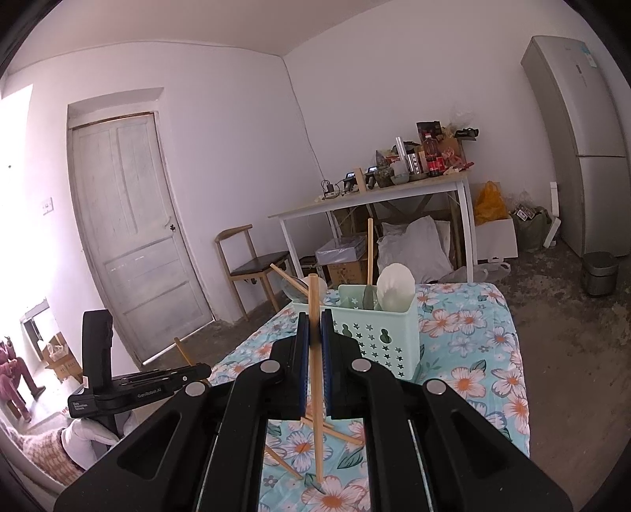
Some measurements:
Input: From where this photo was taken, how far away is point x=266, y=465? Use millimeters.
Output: 217 mm
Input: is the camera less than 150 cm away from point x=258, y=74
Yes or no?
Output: no
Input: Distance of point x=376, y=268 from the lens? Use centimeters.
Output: 161.0 cm
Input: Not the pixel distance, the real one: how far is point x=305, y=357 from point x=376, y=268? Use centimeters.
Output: 158.6 cm
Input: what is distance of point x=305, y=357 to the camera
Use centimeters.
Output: 8.7 cm
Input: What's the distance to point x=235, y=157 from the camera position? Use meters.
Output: 1.919 m
